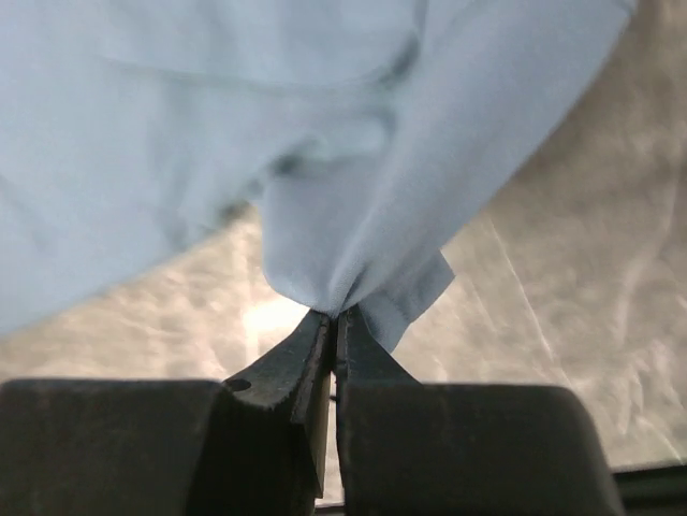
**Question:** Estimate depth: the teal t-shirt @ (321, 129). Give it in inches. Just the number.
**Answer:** 8.8

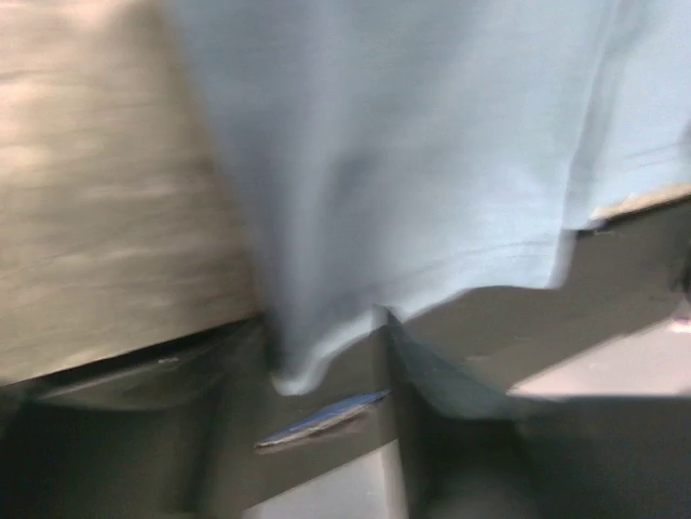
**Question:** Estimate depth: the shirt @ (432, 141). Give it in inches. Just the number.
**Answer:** 5.3

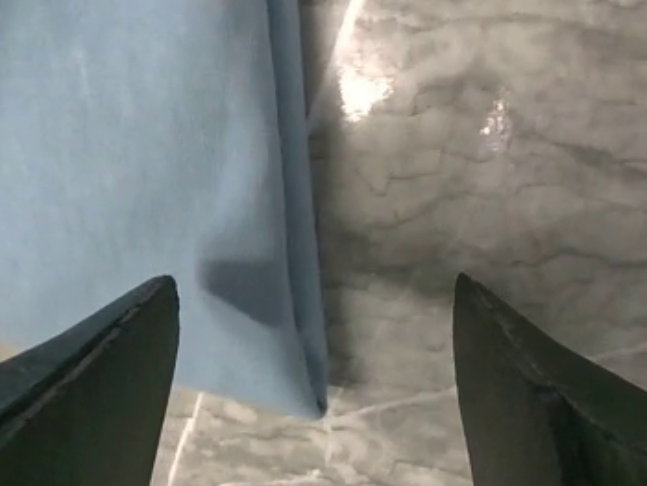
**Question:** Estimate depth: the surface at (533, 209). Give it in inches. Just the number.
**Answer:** 5.3

